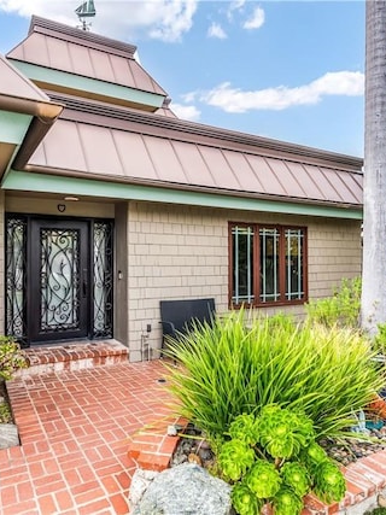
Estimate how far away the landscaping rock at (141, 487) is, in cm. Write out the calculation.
Endpoints: (158, 471), (130, 511)
Real size ≈ 34.9 cm
Size in pixels = sqrt((158 - 130)^2 + (511 - 471)^2) = 49 px
Focal length ≈ 370 px
Depth = focal length * real size / size in pixels = 370 * 34.9 / 49 = 263.5 cm
